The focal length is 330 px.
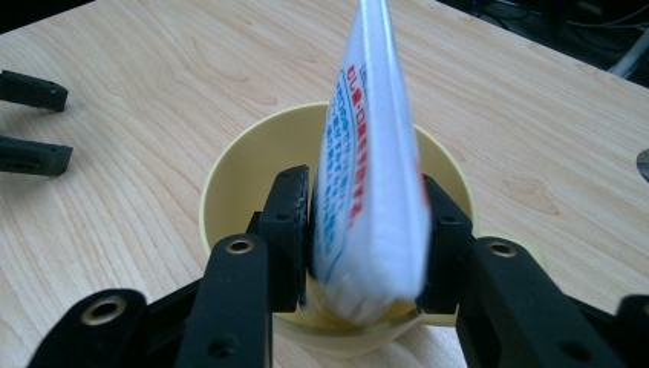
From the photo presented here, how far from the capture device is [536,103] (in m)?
0.27

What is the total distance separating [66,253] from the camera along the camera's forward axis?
0.669ft

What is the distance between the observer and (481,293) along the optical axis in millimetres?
65

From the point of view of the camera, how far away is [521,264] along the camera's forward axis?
2.62 inches

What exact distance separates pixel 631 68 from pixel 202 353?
167.3cm

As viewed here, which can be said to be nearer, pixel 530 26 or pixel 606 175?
pixel 606 175

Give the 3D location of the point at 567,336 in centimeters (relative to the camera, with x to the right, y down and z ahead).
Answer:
(3.7, 2.3, 4.9)

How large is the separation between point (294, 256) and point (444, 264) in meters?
0.04

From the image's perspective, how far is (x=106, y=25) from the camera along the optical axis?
355mm

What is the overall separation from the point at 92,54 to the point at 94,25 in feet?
0.18

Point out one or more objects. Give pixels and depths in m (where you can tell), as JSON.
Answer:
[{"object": "cup", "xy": [238, 164], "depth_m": 0.123}, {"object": "tube", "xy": [368, 177]}]

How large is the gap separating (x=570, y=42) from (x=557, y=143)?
1533mm

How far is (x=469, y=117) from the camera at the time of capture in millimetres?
266

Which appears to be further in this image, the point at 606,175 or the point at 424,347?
the point at 606,175

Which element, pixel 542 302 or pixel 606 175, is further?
pixel 606 175

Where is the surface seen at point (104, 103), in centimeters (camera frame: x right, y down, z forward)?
(-18.8, -7.0, 28.4)

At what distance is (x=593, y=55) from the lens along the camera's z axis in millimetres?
1327

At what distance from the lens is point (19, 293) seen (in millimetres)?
191
